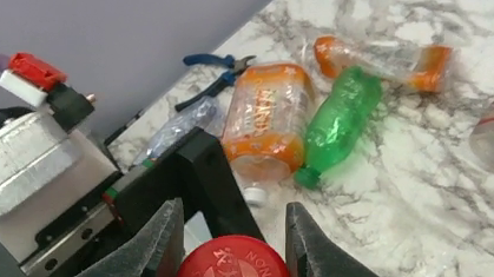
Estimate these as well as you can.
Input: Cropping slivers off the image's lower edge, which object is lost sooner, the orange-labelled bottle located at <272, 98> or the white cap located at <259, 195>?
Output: the white cap
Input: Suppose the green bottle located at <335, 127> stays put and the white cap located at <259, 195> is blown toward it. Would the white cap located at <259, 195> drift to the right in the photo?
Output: yes
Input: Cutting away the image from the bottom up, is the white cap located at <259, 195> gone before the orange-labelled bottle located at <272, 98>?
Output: yes
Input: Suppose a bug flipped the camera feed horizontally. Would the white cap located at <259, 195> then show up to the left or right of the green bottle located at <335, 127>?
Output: right
